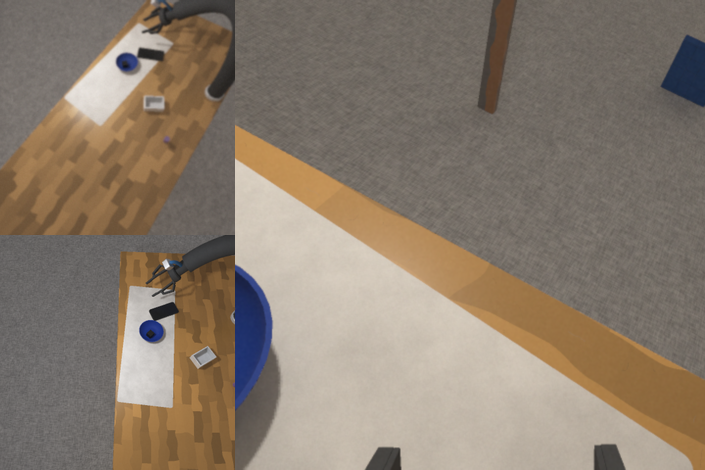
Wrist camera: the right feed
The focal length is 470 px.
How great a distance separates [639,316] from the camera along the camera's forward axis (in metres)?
1.389

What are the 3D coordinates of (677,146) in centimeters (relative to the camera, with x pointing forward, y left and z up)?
(193.6, -90.9, 39.0)

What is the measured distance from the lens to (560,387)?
11.18 inches

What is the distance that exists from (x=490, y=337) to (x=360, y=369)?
0.079 m

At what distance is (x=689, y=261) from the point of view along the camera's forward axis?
154.8 centimetres

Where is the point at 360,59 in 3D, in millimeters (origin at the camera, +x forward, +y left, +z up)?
(2009, 440, 723)

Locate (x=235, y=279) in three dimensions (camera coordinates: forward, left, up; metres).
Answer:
(0.281, 0.128, -0.025)

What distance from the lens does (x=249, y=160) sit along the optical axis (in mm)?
370

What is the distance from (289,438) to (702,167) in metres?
1.979

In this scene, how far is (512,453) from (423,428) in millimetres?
51

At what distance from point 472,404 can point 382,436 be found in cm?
5.1

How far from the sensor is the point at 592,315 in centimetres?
137.6

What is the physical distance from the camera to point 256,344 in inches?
10.53

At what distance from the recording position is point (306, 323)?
29.5cm

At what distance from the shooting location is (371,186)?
1593mm

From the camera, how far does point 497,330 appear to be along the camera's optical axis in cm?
30.4
